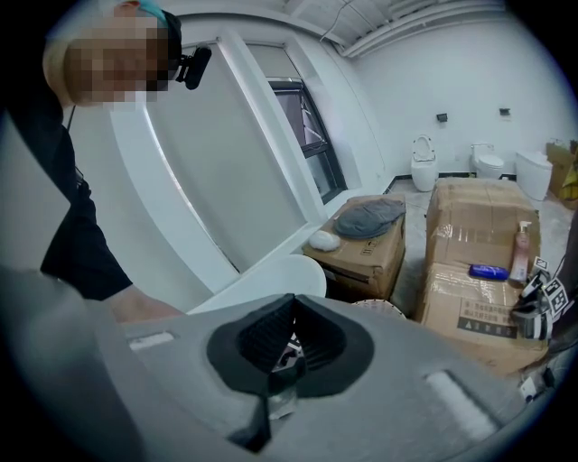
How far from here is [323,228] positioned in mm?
962

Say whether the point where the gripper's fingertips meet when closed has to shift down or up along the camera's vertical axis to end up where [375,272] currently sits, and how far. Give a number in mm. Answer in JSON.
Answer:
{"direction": "down", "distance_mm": 142}

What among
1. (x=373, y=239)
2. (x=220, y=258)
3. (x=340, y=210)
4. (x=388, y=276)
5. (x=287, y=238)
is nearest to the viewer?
(x=388, y=276)

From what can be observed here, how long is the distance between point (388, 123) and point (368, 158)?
1.19 meters

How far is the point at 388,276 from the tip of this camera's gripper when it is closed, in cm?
66.6

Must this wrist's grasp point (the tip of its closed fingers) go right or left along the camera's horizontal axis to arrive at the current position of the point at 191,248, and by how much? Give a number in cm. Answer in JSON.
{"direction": "left", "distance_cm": 60.4}

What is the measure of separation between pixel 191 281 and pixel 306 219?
1.17 meters

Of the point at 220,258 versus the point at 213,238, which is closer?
the point at 220,258

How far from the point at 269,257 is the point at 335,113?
1787 mm

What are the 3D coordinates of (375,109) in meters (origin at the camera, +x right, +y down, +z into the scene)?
(1.586, -2.217, 1.864)

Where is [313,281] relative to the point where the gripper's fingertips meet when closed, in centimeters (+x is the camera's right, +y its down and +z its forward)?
(13.1, 25.2, 60.9)

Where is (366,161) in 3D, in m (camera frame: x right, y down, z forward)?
(1.053, -0.911, 1.680)

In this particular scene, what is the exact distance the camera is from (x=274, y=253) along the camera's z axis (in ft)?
3.92

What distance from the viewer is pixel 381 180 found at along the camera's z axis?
2013 mm

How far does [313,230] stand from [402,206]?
744mm

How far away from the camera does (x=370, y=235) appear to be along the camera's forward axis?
67.1cm

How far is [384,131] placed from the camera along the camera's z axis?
79.77 inches

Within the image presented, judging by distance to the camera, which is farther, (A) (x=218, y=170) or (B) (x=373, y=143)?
(B) (x=373, y=143)

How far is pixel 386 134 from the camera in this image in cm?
204.3

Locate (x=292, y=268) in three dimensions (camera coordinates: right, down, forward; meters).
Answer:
(0.006, 0.278, 0.882)

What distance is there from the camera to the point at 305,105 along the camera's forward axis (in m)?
1.44

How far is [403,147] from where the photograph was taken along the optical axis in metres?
1.95

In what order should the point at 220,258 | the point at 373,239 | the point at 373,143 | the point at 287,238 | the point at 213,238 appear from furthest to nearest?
the point at 373,143, the point at 287,238, the point at 213,238, the point at 220,258, the point at 373,239

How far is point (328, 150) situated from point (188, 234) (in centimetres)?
184.4

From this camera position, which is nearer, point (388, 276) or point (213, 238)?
point (388, 276)

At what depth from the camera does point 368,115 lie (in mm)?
1728

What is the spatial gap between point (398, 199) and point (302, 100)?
171.8 centimetres
